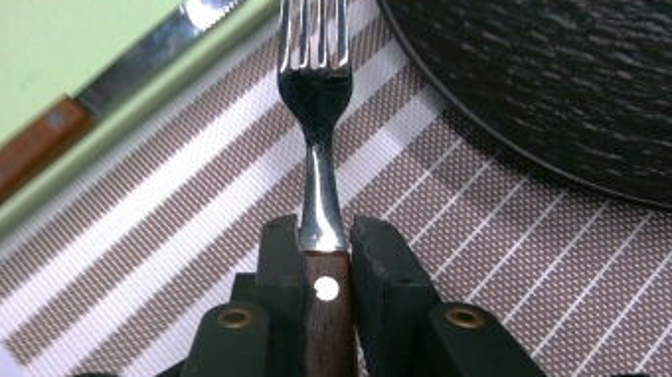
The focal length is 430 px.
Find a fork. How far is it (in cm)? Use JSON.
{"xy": [315, 77], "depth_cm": 11.6}
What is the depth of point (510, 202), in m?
0.147
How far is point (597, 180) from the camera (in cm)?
12.6
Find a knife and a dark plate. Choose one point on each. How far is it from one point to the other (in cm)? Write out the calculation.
Knife: at (54, 131), depth ≈ 14.2 cm
Dark plate: at (572, 68), depth ≈ 14.9 cm
Difference in the image plane ≈ 17.8 cm
Depth difference = 14.9 - 14.2 = 0.7 cm
Straight-line distance = sqrt(difference in the image plane^2 + depth difference^2) = sqrt(17.8^2 + 0.7^2) = 17.8 cm
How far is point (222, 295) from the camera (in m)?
0.140
